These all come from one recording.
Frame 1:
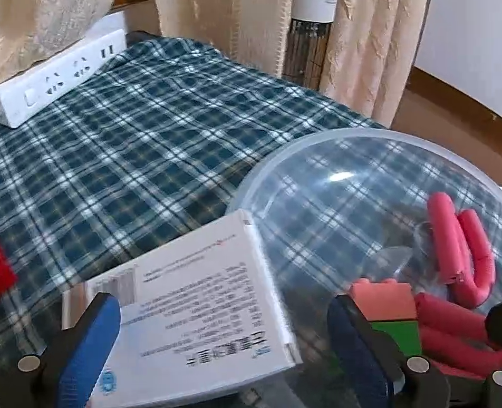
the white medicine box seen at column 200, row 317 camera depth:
11 cm
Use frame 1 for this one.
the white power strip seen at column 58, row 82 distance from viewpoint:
29 cm
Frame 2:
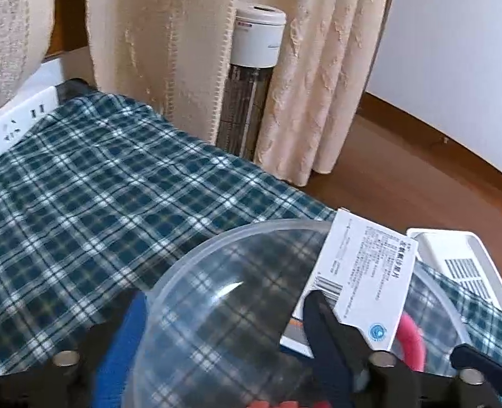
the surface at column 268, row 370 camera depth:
18 cm
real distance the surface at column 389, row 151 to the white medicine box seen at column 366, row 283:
207 cm
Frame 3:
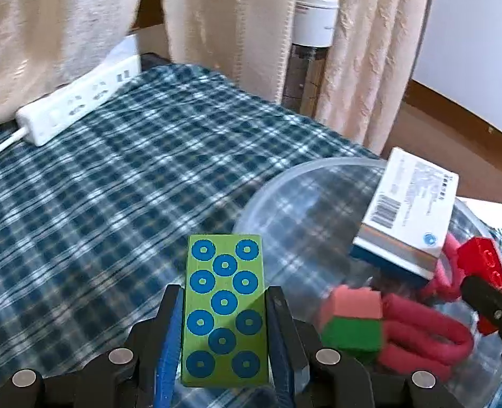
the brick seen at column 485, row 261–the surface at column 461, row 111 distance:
248 cm
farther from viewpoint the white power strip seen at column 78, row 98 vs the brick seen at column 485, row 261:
the white power strip
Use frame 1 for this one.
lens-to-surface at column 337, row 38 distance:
72 cm
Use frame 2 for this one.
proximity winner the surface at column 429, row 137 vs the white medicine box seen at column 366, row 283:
the white medicine box seen at column 366, row 283
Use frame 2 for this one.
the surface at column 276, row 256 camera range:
25 cm
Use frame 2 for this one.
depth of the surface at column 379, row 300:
18 cm
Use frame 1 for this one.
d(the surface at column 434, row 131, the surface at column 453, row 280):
198 cm
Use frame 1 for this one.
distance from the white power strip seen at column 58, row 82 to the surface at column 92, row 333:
31 cm
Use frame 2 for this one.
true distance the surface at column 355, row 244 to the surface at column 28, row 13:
35 cm
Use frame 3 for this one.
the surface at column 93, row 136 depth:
32 cm
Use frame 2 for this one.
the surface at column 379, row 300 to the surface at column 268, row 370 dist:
8 cm
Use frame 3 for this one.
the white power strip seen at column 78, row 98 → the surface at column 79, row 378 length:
36 cm
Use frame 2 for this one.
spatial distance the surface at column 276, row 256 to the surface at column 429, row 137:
244 cm
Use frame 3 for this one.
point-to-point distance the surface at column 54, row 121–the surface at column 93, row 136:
5 cm
